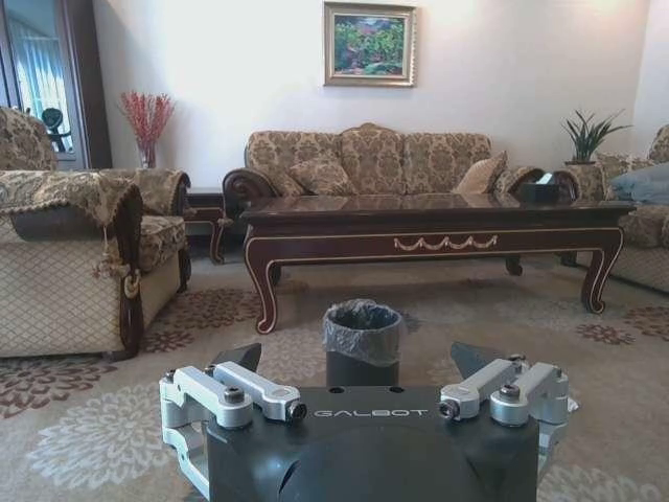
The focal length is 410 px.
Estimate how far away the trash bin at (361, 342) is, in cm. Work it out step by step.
Actual span ≈ 20.2 cm
Edge pixels: (324, 343), (399, 342)
Apparent span = √((399 − 324)² + (343 − 342)²) = 75 px
Depth = focal length × actual span ÷ apparent span = 410 × 20.2 ÷ 75 = 110.4 cm
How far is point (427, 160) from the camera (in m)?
3.399
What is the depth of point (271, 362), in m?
1.477
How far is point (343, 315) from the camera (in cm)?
127.4
